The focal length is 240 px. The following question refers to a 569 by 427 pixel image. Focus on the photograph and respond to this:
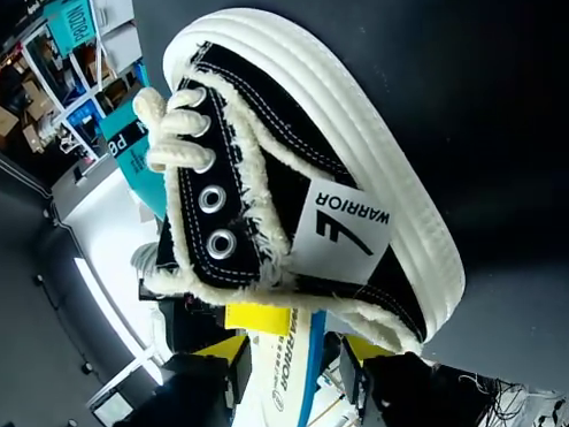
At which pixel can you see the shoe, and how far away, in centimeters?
[299, 191], 9.3 centimeters

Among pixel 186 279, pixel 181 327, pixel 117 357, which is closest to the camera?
pixel 186 279

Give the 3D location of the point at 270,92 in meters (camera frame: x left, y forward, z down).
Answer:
(0.006, 0.094, -0.052)

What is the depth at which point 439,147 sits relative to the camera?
0.083 meters

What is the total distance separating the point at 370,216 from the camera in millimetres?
90

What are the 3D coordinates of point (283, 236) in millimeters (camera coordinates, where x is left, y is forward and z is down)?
(0, 91, 9)

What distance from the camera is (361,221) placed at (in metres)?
0.089

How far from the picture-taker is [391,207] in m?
0.091

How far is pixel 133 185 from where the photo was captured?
15.40 inches

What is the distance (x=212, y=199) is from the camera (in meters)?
0.094

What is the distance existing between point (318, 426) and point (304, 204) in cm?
331.3

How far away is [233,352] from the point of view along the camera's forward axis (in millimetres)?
76

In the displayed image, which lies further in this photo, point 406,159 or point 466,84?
point 406,159

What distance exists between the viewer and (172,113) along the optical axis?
0.100 m

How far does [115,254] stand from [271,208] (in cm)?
315.3

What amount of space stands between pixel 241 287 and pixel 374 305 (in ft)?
0.182

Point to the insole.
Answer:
[293, 381]

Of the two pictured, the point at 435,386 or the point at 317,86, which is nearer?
the point at 435,386

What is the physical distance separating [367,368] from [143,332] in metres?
3.067
